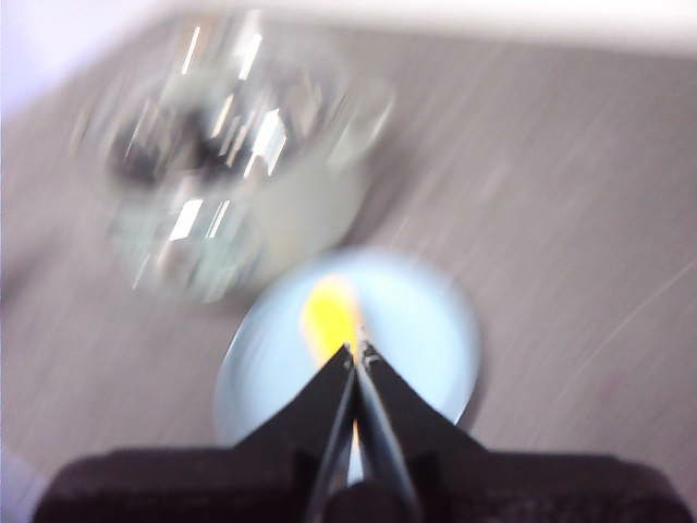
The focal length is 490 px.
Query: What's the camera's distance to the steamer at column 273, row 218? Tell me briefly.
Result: The steamer at column 273, row 218 appears at a camera distance of 15.8 in.
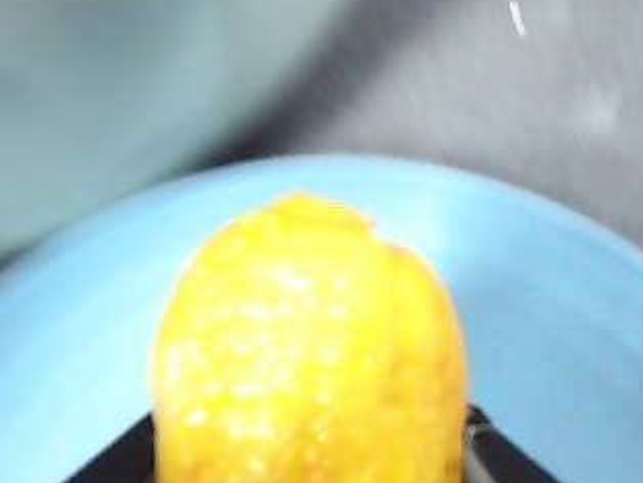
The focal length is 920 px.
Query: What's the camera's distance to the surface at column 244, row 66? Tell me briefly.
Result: The surface at column 244, row 66 appears at a camera distance of 7.7 in.
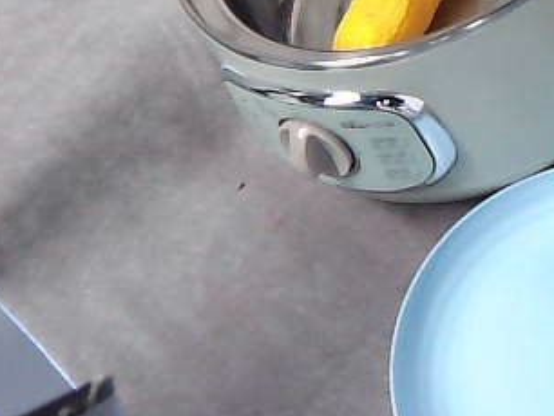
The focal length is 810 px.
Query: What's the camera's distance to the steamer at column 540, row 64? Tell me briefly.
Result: The steamer at column 540, row 64 appears at a camera distance of 13.5 in.
